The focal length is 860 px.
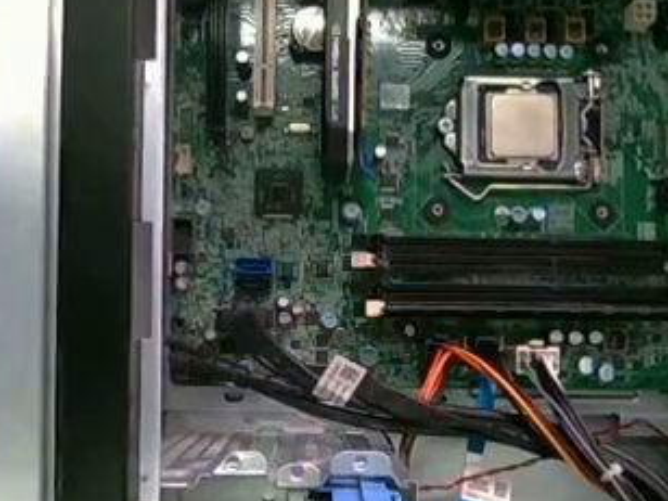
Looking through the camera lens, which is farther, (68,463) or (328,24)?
(328,24)

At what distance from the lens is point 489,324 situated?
0.380 metres

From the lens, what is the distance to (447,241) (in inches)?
15.04

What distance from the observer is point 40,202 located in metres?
0.402

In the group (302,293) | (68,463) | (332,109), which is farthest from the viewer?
(302,293)

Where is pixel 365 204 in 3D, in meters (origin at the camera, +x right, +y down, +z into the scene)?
(0.014, -0.020, 0.389)

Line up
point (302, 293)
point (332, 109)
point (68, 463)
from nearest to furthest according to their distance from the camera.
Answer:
point (68, 463)
point (332, 109)
point (302, 293)

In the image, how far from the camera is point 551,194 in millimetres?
393

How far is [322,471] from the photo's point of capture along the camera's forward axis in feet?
0.792

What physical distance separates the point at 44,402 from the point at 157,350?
187 millimetres

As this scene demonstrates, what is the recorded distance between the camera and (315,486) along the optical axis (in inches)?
9.13

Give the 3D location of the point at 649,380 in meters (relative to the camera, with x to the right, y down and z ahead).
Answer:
(0.143, 0.059, 0.387)

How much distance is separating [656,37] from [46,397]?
1.067 ft

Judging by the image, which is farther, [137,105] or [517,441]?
[517,441]

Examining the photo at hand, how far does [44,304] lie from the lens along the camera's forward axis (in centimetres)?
39.7

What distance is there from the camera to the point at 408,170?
392 mm

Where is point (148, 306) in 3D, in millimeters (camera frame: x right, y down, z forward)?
(-50, 15, 232)

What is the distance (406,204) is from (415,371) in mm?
75

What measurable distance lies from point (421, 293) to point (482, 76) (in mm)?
103

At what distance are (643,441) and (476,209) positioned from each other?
131 mm

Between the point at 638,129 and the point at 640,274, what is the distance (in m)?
0.067

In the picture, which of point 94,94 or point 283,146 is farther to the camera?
point 283,146

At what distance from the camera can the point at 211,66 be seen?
0.391 meters
